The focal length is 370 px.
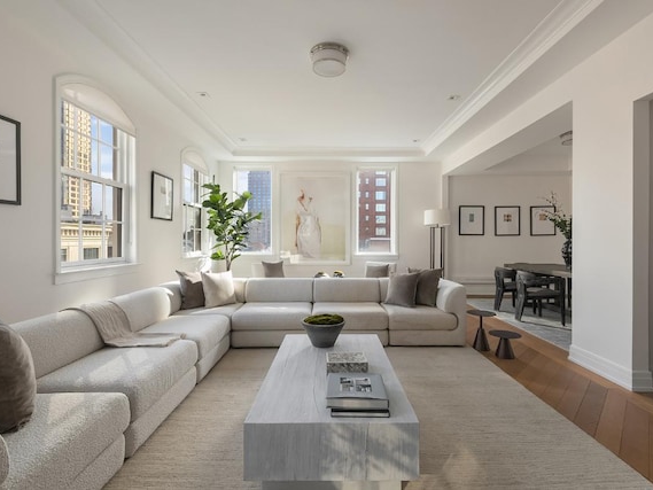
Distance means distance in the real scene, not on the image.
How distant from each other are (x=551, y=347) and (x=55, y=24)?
524 centimetres

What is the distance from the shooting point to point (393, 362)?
3394mm

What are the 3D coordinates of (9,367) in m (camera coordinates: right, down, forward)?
(-1.26, 0.49, 1.50)

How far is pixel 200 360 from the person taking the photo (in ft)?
9.54

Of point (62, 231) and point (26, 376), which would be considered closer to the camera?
point (26, 376)

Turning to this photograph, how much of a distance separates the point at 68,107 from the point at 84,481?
10.5 ft

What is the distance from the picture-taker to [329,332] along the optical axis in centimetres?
251

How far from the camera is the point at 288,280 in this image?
4.55 m

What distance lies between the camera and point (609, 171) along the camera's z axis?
2935 millimetres

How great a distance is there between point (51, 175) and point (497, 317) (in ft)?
18.0

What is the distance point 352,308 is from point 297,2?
2.85 metres

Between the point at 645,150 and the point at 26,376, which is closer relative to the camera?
the point at 26,376

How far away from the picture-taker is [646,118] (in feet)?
8.85

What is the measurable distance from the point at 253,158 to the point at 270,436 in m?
6.34

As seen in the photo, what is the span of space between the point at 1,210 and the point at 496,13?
3823 mm

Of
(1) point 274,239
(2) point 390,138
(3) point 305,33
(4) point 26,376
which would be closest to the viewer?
(4) point 26,376

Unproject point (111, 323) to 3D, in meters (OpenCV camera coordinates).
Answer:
(-1.56, 0.57, 2.73)

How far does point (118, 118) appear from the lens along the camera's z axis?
4.03 meters

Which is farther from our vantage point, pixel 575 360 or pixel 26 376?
pixel 575 360

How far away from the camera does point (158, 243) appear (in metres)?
4.86

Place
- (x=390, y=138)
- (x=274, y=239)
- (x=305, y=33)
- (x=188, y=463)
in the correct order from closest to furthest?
(x=188, y=463) < (x=305, y=33) < (x=390, y=138) < (x=274, y=239)

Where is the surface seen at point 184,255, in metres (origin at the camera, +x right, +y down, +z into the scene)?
(-2.15, 0.16, 5.65)

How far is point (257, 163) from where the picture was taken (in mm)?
7389
